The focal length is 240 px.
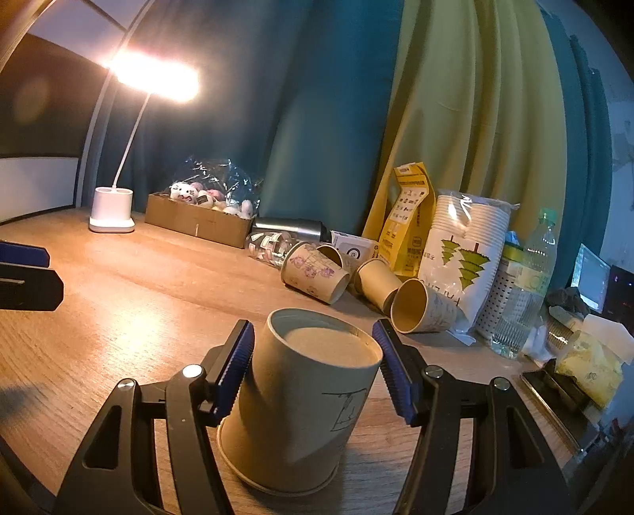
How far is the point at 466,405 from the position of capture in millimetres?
61

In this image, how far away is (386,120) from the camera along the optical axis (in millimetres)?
532

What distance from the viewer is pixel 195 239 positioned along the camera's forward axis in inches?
18.31

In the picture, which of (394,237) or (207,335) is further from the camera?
(394,237)

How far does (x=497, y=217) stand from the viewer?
294 millimetres

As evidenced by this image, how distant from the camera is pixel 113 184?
36.6cm

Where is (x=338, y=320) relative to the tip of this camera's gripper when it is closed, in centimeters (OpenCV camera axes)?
(1.1, -0.6, -0.7)

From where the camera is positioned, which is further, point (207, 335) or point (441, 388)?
point (207, 335)

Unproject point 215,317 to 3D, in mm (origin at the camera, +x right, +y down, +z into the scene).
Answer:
(-104, 59, 238)

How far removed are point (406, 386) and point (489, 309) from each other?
37.9cm

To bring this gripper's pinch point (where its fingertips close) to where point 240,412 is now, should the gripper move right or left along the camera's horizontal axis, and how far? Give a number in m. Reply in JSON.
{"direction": "left", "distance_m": 0.035}

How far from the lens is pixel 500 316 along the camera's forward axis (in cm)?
31.0

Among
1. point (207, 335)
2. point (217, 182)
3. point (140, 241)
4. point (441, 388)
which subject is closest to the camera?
point (441, 388)

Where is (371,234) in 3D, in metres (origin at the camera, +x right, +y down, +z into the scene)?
(0.138, -0.065, 0.587)

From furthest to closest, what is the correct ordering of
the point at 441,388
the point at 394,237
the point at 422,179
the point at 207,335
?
1. the point at 394,237
2. the point at 422,179
3. the point at 207,335
4. the point at 441,388

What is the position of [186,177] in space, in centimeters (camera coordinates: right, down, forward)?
(-30.7, -20.1, 50.7)

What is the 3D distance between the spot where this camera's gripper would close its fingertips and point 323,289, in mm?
205

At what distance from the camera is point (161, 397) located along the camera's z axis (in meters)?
0.063

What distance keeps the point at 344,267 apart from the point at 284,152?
1.012ft

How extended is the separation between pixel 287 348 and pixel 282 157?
518 millimetres

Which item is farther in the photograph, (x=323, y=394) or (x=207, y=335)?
(x=207, y=335)

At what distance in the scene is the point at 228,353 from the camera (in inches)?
3.47

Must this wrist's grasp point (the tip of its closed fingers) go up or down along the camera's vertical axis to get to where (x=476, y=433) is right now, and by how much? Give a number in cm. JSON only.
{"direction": "down", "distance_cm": 2.3}

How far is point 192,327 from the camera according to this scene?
20.9cm

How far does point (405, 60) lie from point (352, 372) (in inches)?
29.09

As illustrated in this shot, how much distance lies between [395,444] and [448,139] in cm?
66.3

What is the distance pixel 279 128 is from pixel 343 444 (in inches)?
22.94
